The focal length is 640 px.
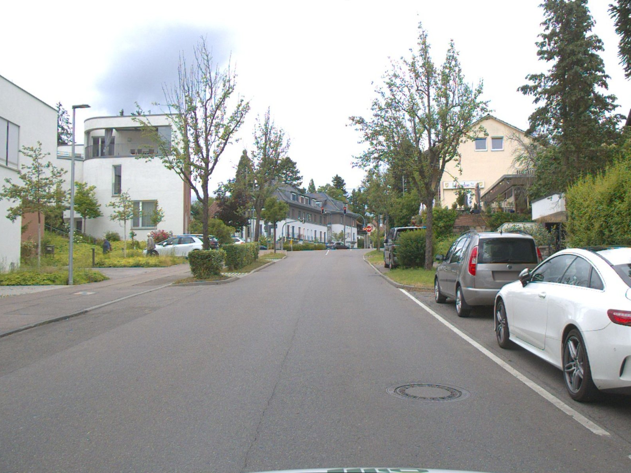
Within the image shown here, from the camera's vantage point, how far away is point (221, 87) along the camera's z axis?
2205cm

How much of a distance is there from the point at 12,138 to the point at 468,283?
2246 cm

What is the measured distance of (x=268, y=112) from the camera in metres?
38.7

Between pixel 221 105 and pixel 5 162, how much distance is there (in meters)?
10.6

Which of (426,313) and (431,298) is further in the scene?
(431,298)

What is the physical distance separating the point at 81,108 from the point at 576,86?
1701 cm

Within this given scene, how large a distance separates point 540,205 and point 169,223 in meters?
33.8

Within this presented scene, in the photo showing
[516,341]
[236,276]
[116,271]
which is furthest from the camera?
[116,271]

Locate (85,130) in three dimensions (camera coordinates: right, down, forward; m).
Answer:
(-20.11, -8.87, 56.80)

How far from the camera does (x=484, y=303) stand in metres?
12.0

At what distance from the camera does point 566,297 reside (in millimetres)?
6554

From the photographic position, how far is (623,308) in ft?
17.5

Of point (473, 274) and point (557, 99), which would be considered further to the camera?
point (557, 99)

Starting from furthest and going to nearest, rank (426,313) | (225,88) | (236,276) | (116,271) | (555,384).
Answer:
1. (116,271)
2. (236,276)
3. (225,88)
4. (426,313)
5. (555,384)

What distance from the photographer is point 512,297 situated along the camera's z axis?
848cm

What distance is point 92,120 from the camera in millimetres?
55962

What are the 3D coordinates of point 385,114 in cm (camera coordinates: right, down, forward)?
(278, -468, 2535)

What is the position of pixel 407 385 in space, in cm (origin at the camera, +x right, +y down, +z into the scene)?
(98, 151, 675)

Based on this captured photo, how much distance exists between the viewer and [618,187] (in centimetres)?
1318

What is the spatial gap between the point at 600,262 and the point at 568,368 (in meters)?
1.09

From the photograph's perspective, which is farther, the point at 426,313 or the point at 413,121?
the point at 413,121

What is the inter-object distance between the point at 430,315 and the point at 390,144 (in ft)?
32.8

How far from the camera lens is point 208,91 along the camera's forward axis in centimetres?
2258
